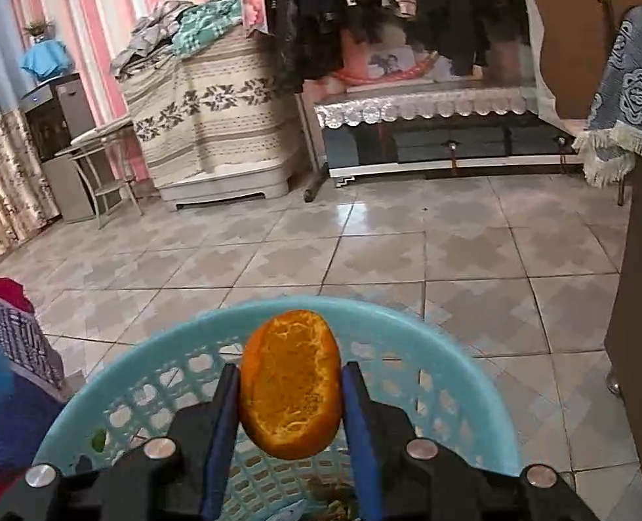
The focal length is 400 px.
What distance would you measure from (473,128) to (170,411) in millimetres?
1713

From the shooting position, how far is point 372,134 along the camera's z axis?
1752 millimetres

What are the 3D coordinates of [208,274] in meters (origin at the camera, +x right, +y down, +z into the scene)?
(-0.395, 0.050, 1.390)

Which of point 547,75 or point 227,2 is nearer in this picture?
point 547,75

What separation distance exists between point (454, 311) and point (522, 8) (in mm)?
1315

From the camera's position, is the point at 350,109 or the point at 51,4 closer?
the point at 350,109

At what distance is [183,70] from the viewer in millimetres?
1644

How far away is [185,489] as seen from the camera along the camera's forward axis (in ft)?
0.205

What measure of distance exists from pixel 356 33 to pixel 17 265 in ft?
7.644

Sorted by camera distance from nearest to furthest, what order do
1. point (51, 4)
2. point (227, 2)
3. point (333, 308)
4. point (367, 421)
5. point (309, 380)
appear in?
point (367, 421), point (309, 380), point (333, 308), point (227, 2), point (51, 4)

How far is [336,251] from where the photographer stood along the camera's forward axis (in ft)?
4.501

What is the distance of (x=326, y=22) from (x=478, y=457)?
170.1cm

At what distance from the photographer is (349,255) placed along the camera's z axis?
1.321 meters

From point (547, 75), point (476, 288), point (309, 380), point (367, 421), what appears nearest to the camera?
point (367, 421)

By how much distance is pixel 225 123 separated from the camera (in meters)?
1.764

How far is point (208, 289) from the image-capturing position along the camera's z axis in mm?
1310

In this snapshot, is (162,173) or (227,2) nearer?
(227,2)

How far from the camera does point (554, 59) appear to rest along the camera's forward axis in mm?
1131

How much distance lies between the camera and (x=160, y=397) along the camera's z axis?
251 millimetres

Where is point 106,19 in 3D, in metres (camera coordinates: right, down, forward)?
(-1.351, -1.581, 2.007)

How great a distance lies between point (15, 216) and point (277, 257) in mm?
2166

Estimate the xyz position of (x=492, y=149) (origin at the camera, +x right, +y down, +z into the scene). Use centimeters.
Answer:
(77.0, -49.3, 164.0)

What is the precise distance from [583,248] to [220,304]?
116.8 cm
